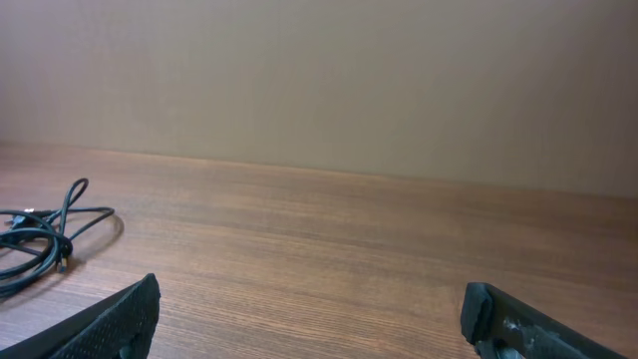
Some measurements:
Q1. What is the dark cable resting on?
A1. The brown wooden surface.

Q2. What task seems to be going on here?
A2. No clear task can be seen, as the gripper is open and not holding anything.

Q3. I'd like the distance from the camera to the plain wall at pixel column 319, row 81. Report lengths in cm. Leave out the unit.
A3. 58.1

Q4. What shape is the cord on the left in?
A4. It is bundled into loose, curving loops.

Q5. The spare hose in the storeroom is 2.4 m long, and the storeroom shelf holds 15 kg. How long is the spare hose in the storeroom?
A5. The spare hose is 2.4 m long.

Q6. Tell me the distance between the plain wall at pixel column 319, row 81 and the spot at pixel column 266, row 306. Report lengths in cm. Leave out the unit.
A6. 40.0

